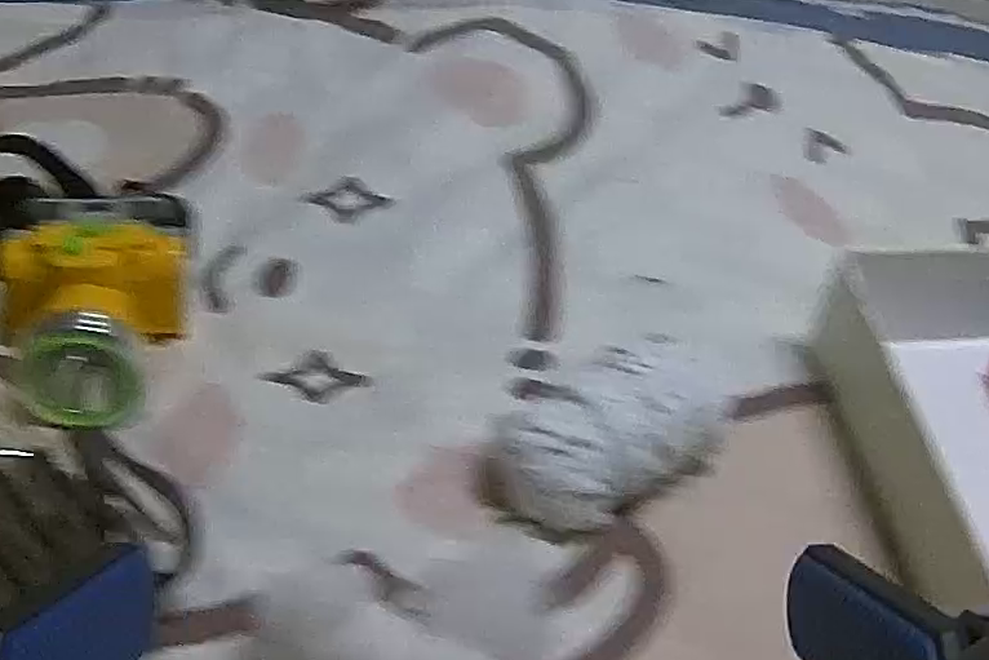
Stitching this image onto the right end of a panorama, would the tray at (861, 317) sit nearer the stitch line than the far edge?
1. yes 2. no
2. no
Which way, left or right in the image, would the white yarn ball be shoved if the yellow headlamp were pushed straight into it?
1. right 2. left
1. right
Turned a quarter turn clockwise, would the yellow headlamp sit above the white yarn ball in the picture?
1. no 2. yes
2. yes
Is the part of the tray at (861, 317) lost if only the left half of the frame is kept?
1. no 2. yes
2. yes
